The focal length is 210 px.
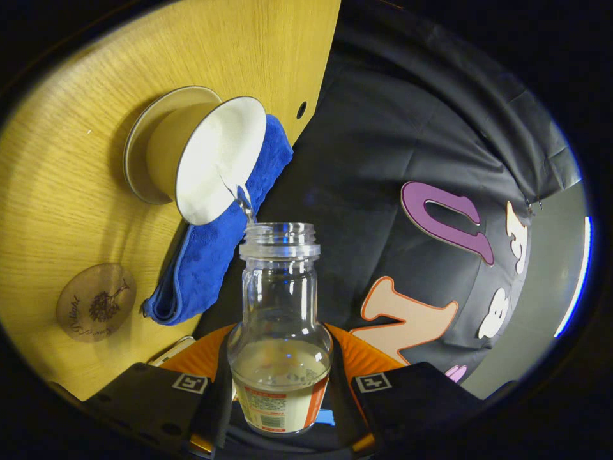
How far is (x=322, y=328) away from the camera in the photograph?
105 mm

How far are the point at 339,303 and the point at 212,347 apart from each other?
0.41m

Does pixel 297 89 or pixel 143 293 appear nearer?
pixel 143 293

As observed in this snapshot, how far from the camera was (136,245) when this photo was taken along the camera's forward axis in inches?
6.16

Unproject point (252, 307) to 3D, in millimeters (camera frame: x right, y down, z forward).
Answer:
(-27, 46, 97)

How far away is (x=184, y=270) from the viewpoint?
0.23 m

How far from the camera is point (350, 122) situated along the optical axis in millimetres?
491

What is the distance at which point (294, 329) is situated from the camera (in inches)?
3.69

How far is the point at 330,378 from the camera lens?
76mm

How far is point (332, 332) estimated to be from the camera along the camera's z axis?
0.12 metres

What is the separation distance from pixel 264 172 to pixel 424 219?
397 millimetres

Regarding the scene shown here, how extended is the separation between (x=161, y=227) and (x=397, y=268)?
508 millimetres

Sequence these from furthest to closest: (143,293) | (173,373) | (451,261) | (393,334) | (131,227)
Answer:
(451,261) > (393,334) > (143,293) > (131,227) > (173,373)

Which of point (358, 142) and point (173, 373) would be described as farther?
point (358, 142)

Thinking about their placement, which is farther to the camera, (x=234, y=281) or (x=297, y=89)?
(x=234, y=281)

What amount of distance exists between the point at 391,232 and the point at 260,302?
0.48 meters

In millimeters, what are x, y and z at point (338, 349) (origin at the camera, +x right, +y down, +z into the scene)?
(20, 77, 97)

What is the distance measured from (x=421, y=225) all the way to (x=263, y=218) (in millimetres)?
404

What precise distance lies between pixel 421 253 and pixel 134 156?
0.60 meters

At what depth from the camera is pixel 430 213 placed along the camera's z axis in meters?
0.50

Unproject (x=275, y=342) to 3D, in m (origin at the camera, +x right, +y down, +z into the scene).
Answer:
(-0.014, 0.065, 0.089)

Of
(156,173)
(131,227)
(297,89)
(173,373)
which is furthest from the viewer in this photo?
(297,89)

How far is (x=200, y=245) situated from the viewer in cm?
26.0
